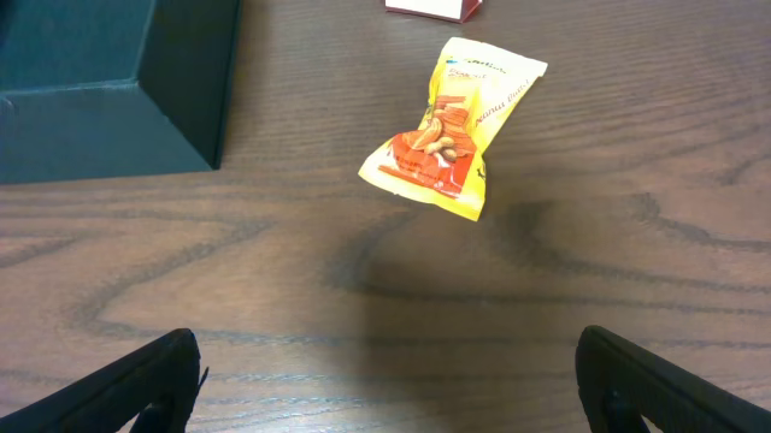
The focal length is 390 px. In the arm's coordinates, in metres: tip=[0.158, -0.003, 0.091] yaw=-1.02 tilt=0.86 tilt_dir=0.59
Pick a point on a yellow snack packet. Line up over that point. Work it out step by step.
Yellow snack packet: pixel (427, 164)
Spot straight below the gripper: (392, 374)
Error right in the image ~ 0.019 m
Error up in the image ~ 0.096 m
Image right, in the arm's axes = (cos(yaw), sin(yaw)) = (cos(-1.02), sin(-1.02)) = (0.523, -0.852)
Image up, in the arm's axes = (-sin(yaw), cos(yaw)) = (0.852, 0.523)
Move = error right * image right + error up * image up = 0.019 * (0.523, -0.852) + 0.096 * (0.852, 0.523) = (0.092, 0.034) m
New position = tip + move = (0.158, -0.003) + (0.092, 0.034) = (0.250, 0.031) m
Length of the move = sqrt(0.092**2 + 0.034**2) = 0.098 m
Already lined up (within 0.02 m)? 0.098 >= 0.02, so no
